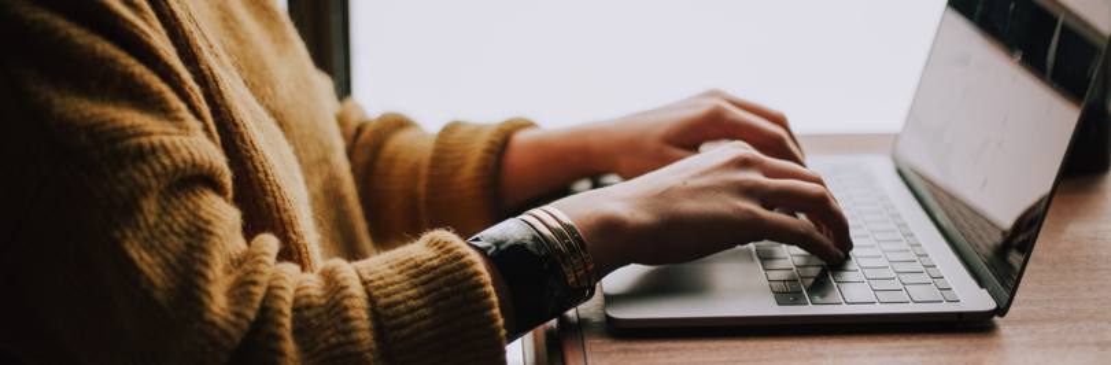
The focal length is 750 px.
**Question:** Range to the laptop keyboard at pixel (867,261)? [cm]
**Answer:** Somewhere near 44.6 cm.

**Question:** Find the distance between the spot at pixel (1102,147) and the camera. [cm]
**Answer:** I'd say 60.0 cm.

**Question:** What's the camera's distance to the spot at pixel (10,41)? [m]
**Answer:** 0.310 m from the camera.

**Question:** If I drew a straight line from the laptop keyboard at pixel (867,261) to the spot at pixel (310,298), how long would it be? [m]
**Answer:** Around 0.315 m.

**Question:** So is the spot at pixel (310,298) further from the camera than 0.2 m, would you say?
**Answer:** yes

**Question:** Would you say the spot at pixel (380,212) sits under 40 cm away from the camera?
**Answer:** no

